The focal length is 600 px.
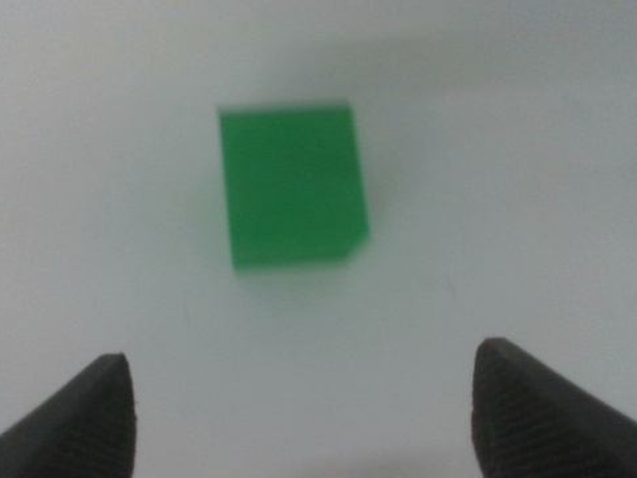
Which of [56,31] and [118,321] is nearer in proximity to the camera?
[118,321]

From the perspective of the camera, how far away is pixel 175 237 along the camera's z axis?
257 mm

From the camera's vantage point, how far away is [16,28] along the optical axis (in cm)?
27.1

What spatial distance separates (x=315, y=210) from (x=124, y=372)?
11.8 centimetres

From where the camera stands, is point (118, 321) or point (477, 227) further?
point (477, 227)

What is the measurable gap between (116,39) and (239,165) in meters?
0.109

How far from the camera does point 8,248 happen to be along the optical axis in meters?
0.247

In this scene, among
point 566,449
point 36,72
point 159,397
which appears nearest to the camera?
point 566,449

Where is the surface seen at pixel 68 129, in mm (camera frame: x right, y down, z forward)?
(-110, -48, 262)

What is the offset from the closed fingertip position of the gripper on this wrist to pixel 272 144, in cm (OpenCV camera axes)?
(-1.7, -6.4, 10.0)

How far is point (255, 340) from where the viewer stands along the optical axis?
25.0 centimetres

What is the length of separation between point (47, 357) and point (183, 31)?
0.515ft

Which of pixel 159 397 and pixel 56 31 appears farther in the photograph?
pixel 56 31

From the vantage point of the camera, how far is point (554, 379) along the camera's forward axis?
9.9 cm

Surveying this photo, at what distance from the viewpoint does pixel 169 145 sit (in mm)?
266

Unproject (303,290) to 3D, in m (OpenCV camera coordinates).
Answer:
(-0.007, 0.022, 0.257)

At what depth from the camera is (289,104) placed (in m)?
0.276

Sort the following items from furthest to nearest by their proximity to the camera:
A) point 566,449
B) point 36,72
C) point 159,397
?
point 36,72
point 159,397
point 566,449

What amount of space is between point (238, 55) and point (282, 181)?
94 mm

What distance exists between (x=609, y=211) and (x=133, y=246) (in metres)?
0.212

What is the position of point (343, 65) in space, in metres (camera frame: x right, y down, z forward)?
(0.011, -0.081, 0.283)

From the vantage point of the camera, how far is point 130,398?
112mm

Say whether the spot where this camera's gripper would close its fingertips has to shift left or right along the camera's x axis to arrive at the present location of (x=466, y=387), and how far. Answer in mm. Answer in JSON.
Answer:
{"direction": "right", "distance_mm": 62}

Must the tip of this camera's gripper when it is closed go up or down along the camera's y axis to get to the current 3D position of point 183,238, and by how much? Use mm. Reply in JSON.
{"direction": "up", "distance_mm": 29}

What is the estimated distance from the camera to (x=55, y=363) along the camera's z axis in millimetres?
240

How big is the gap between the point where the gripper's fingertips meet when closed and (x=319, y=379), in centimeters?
13.4

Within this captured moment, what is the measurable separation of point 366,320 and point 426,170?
0.074 meters
